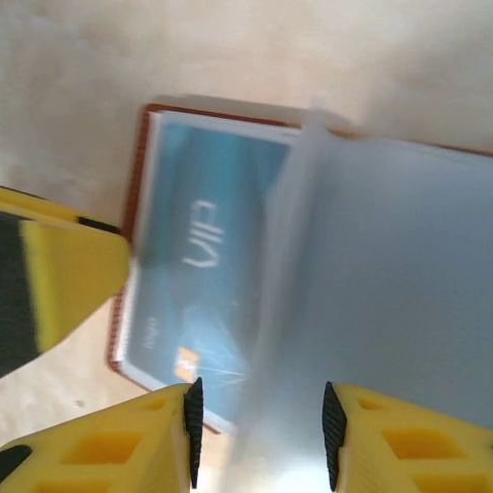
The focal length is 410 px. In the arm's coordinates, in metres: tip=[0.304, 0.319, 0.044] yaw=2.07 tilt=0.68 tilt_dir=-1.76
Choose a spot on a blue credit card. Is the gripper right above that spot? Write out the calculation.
Blue credit card: at (192, 329)
Spot straight below the gripper: (303, 375)
Gap right in the picture ≈ -0.039 m
Gap up in the picture ≈ 0.009 m
Picture right, in the arm's axes = (cos(yaw), sin(yaw)) = (cos(2.07), sin(2.07)) = (-0.479, 0.878)
Picture up, in the arm's axes = (-sin(yaw), cos(yaw)) = (-0.878, -0.479)
Move = gap right × picture right + gap up × picture up = -0.039 × (-0.479, 0.878) + 0.009 × (-0.878, -0.479) = (0.011, -0.039) m
New position = tip + move = (0.304, 0.319) + (0.011, -0.039) = (0.315, 0.280) m
Length of the move = √(0.011² + (-0.039)²) = 0.041 m
Lined up (within 0.02 m)? 0.041 ≥ 0.02, so no
